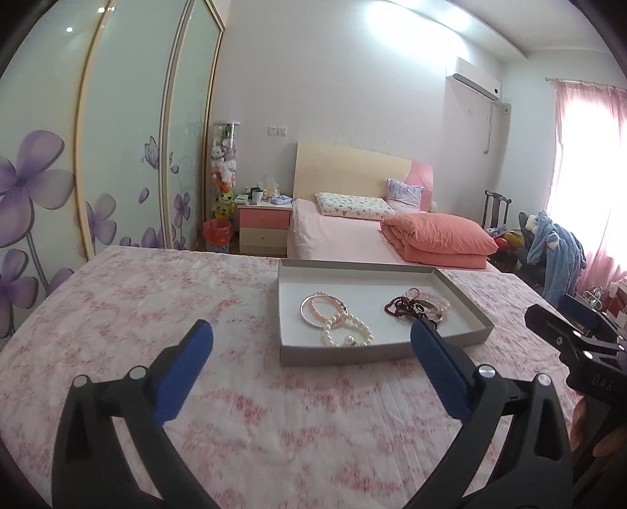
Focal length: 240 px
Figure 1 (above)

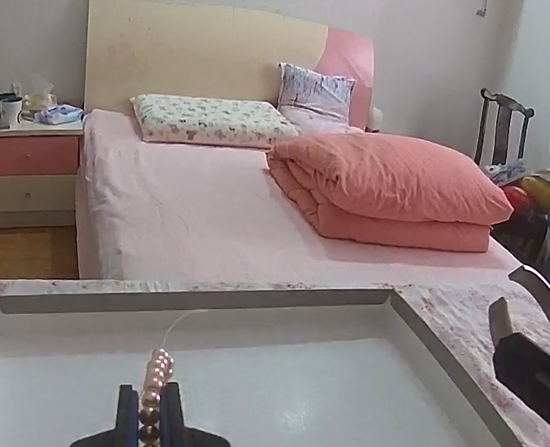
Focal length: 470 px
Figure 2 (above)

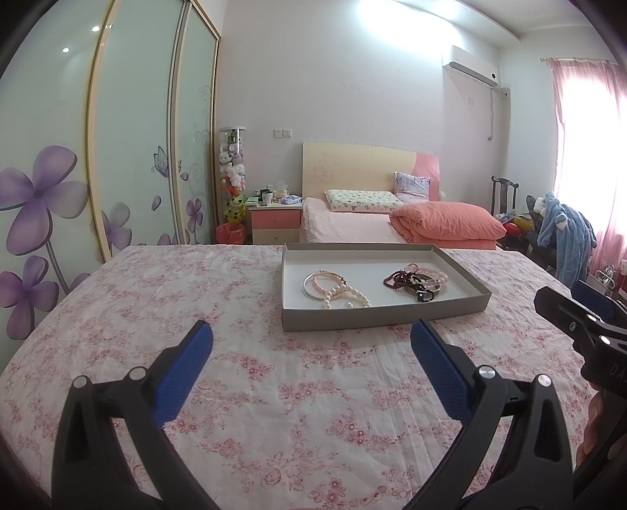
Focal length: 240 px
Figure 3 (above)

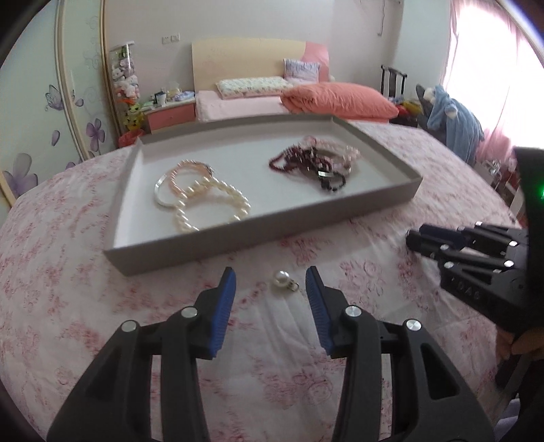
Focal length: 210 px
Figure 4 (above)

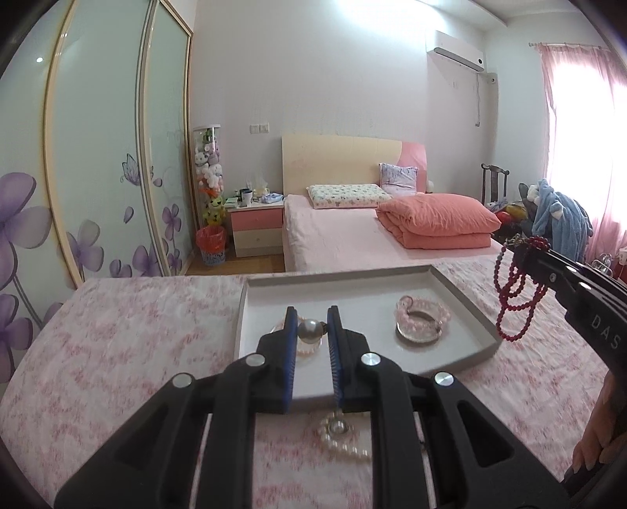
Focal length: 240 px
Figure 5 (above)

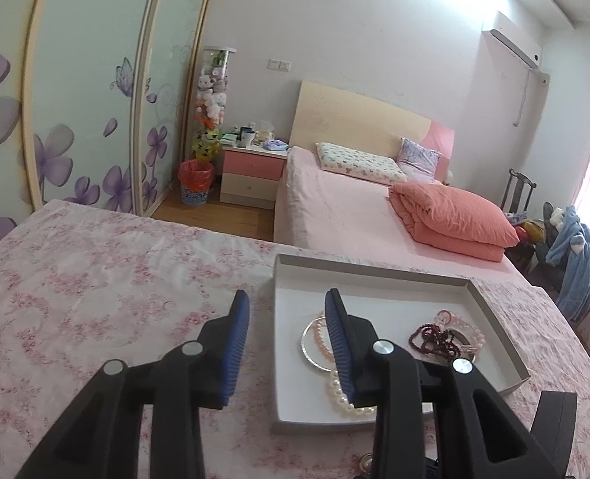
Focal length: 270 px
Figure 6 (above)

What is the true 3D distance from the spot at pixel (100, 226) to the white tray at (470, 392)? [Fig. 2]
1041 mm.
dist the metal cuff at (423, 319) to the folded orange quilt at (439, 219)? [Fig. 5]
1040 mm.
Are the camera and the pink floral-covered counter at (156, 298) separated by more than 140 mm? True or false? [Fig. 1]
True.
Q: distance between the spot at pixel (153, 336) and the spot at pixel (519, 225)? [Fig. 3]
2715 mm.
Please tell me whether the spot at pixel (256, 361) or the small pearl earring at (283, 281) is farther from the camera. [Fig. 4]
The small pearl earring at (283, 281).
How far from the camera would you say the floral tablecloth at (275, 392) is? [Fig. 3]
204 mm.
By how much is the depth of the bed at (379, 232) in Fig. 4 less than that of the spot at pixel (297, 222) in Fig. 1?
1568 mm.
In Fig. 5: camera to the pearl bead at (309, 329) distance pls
120 mm.
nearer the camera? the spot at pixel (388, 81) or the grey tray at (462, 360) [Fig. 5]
The grey tray at (462, 360).
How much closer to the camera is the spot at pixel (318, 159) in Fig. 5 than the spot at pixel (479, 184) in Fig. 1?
411 mm.
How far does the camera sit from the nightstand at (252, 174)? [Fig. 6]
1924 mm.
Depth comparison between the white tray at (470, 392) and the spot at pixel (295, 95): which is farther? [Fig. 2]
The spot at pixel (295, 95).
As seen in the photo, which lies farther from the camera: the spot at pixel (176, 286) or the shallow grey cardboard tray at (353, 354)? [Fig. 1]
The spot at pixel (176, 286).
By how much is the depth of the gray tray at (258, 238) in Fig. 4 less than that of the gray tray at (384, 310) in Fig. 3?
125 mm.
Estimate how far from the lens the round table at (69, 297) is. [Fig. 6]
220 mm.
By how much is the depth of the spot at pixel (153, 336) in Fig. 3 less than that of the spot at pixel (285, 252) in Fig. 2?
928 mm.
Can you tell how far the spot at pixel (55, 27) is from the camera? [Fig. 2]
1838 mm.
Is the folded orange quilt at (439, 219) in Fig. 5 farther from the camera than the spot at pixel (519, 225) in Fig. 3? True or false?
False.
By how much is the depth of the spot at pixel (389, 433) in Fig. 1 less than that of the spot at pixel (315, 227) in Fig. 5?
1336 mm.
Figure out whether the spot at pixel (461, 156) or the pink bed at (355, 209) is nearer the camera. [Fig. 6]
The pink bed at (355, 209).
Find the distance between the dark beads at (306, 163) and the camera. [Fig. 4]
237 mm.
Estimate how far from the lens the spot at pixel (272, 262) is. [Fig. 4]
158 mm.
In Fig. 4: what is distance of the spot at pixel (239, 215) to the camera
189 mm.
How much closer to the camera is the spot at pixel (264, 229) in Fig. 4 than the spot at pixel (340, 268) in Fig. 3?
289 mm.
